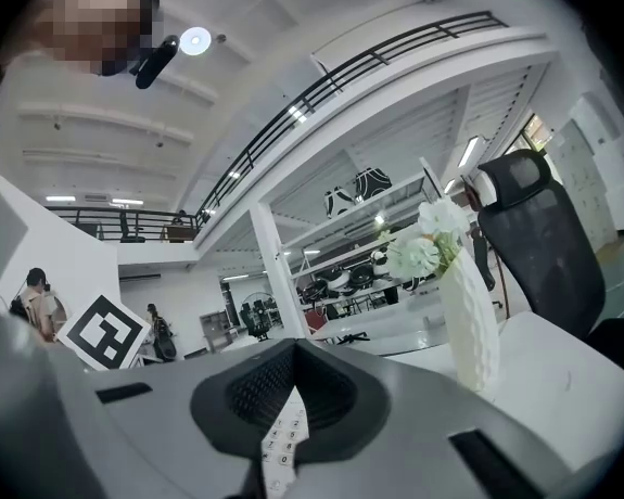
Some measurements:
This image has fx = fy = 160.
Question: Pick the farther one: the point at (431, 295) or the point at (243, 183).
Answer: the point at (243, 183)

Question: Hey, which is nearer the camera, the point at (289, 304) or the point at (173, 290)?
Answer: the point at (289, 304)

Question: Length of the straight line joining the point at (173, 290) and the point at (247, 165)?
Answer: 13 feet

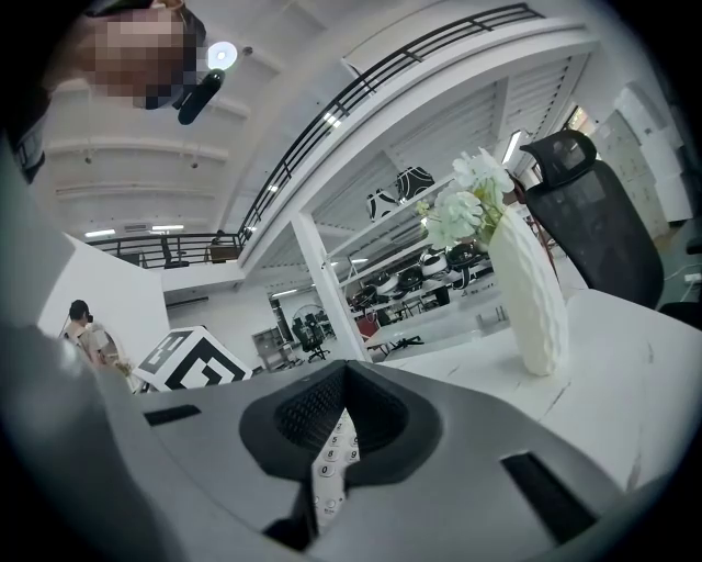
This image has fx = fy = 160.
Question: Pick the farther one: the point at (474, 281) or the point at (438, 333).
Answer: the point at (438, 333)

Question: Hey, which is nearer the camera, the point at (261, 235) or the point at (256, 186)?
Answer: the point at (261, 235)

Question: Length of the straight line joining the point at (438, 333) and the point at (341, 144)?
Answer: 10 feet

